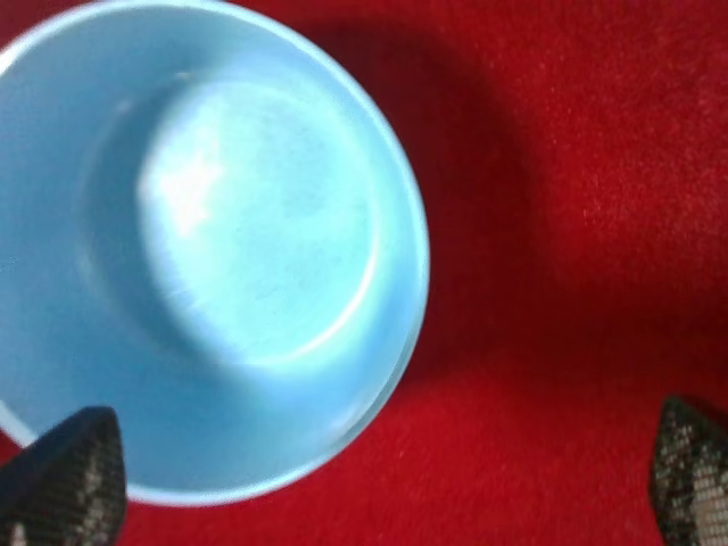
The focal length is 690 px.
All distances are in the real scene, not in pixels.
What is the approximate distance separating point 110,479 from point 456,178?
133 millimetres

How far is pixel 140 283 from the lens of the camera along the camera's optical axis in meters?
0.215

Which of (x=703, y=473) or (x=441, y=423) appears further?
(x=441, y=423)

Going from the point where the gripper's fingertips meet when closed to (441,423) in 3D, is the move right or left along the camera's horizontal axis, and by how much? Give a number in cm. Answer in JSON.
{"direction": "right", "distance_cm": 2.2}

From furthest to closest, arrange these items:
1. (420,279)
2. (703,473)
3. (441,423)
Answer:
(441,423) > (420,279) > (703,473)

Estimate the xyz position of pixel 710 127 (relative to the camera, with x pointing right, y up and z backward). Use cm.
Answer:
(10.1, 4.3, -20.7)

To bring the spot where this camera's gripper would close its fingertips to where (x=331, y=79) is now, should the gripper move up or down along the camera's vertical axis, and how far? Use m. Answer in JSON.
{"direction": "up", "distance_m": 0.077}

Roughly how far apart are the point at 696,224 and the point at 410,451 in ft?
0.375

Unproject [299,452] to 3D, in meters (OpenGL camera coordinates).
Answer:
(-0.017, -0.046, -0.180)

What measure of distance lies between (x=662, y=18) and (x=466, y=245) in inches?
3.36

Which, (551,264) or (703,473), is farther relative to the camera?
(551,264)

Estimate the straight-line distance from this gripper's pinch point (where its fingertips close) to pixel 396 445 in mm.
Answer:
113

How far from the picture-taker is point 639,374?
0.222 m

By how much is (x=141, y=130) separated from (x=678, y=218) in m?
0.163

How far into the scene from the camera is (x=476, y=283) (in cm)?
21.8

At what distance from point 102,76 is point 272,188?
56 millimetres

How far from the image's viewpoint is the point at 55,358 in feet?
0.596

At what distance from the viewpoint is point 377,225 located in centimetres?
21.2

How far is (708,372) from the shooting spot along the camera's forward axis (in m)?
0.221

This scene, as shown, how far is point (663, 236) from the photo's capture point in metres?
0.213

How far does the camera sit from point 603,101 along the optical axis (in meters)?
0.206

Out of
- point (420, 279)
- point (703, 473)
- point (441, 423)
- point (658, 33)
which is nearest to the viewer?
point (703, 473)

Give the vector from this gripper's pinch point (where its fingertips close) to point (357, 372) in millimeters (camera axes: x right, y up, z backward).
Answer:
(-5, 2, -75)

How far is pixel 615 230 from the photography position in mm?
213

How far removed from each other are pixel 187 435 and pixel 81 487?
0.259ft

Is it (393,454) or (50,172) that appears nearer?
(50,172)

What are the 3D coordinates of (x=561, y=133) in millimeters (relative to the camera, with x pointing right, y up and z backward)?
(58, 42, -208)
